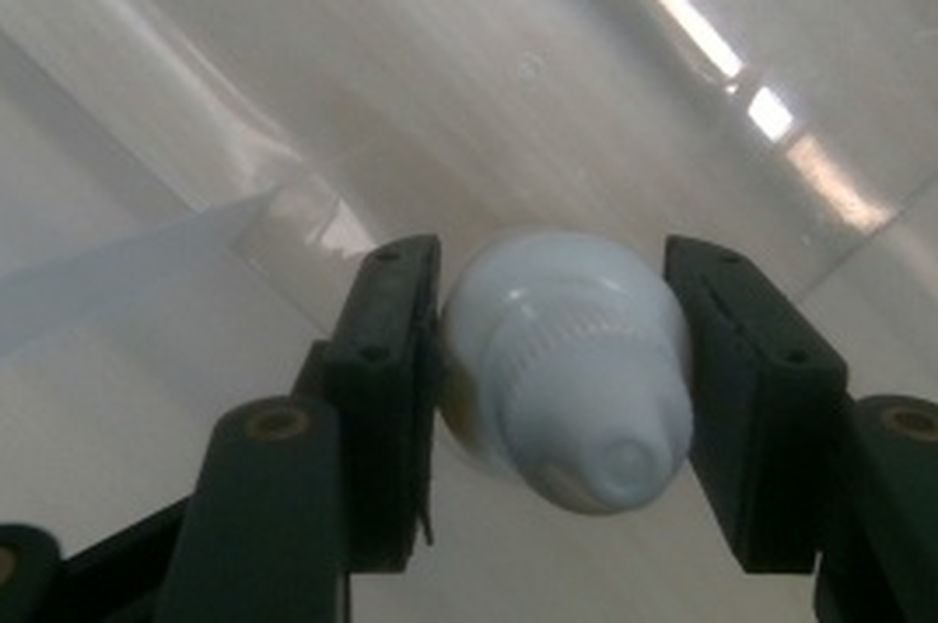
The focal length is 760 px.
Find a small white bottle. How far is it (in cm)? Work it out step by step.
Position in the image: (565, 323)
Endpoints: (453, 372), (687, 372)
Size in the image = 687 − 453 = 234 px
Actual size ≈ 2.6 cm
Distance = focal length × actual size ÷ size in the image = 760 × 2.6 ÷ 234 = 8.4 cm
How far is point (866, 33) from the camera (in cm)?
14.6
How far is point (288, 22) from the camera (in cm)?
15.0
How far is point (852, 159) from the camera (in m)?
0.151
